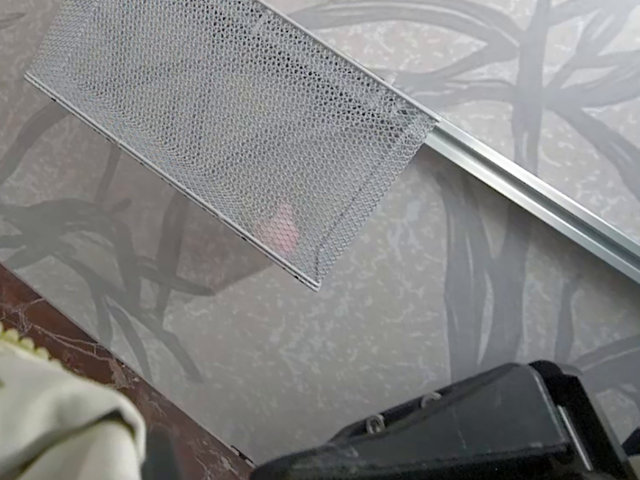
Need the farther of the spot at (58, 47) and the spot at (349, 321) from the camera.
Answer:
the spot at (349, 321)
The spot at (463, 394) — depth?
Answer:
0.172 m
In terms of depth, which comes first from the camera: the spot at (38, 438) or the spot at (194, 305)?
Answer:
the spot at (38, 438)
